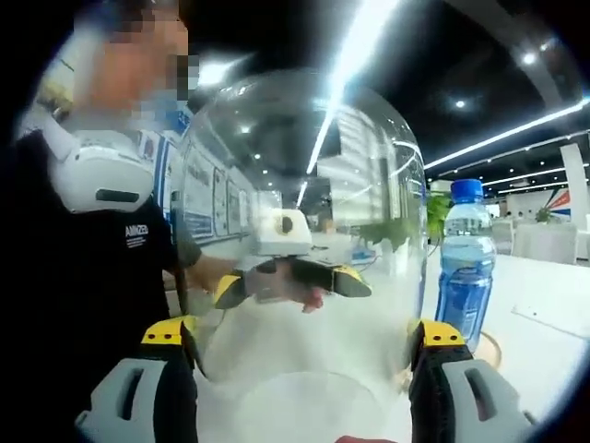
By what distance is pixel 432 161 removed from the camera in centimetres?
384.0

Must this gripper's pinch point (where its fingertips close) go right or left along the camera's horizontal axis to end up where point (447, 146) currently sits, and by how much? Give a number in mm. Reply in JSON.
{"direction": "right", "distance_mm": 3069}

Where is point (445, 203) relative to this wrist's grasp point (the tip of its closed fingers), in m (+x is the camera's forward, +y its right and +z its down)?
(0.361, 0.434, -0.130)

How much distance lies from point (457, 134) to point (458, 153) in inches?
33.07

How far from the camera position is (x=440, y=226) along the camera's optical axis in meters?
0.47

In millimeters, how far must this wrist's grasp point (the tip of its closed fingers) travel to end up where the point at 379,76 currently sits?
2897

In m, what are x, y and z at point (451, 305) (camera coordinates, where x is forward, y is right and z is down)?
(0.148, 0.154, 0.082)

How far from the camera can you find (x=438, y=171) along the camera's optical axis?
13.899 ft

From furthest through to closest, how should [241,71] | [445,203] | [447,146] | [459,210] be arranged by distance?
[447,146] > [241,71] > [445,203] > [459,210]

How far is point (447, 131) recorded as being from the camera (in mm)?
2607

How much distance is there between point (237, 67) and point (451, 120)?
3.45 meters

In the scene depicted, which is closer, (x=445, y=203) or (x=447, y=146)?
(x=445, y=203)

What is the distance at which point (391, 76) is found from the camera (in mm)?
1818

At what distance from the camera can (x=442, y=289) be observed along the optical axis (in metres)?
0.16

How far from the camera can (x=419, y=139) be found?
125.39 inches

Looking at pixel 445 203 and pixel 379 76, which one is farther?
pixel 379 76

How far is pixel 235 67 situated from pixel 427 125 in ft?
10.73

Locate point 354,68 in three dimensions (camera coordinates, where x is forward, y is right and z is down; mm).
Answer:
(1723, 622, -1923)

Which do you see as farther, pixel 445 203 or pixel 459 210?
pixel 445 203

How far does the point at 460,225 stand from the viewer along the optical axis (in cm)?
14.9

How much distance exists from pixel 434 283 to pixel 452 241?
41.5 cm

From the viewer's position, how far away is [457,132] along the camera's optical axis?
2.50 meters

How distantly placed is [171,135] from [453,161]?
18.154ft

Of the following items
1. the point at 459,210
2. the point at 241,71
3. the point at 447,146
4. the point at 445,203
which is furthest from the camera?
the point at 447,146

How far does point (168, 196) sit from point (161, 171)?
28.5 cm

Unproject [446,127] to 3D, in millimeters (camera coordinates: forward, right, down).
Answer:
(2511, 2637, -1832)
